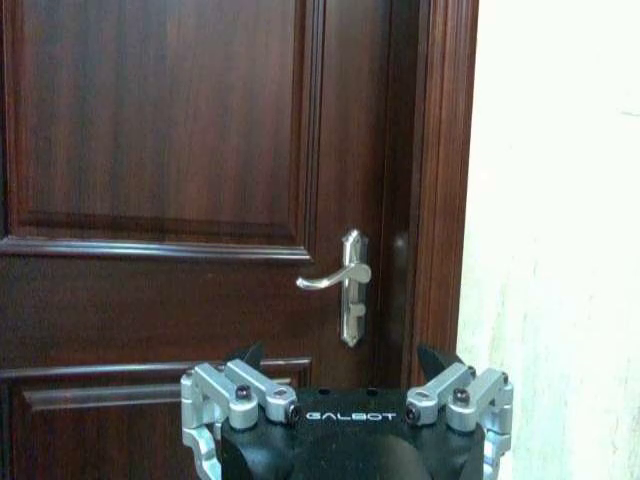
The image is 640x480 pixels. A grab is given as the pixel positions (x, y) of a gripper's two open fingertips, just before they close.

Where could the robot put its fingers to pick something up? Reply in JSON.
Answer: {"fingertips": [[330, 259], [331, 289]]}

